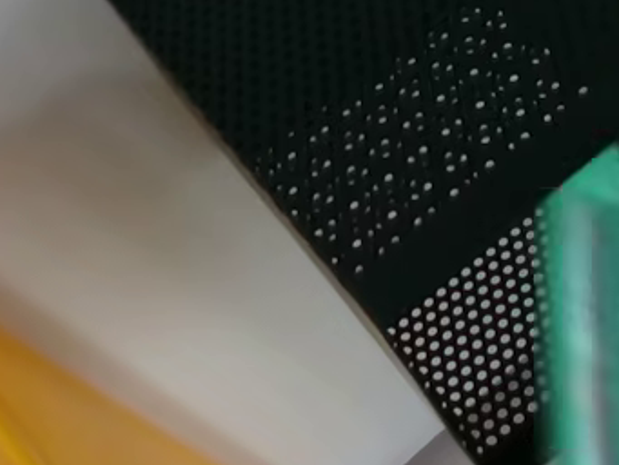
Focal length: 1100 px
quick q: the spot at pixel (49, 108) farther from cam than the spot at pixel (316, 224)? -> Yes
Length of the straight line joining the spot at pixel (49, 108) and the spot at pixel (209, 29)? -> The spot at pixel (49, 108) and the spot at pixel (209, 29) sit about 65 millimeters from each other.
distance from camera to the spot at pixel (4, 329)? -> The spot at pixel (4, 329) has a depth from the camera of 262 millimeters.
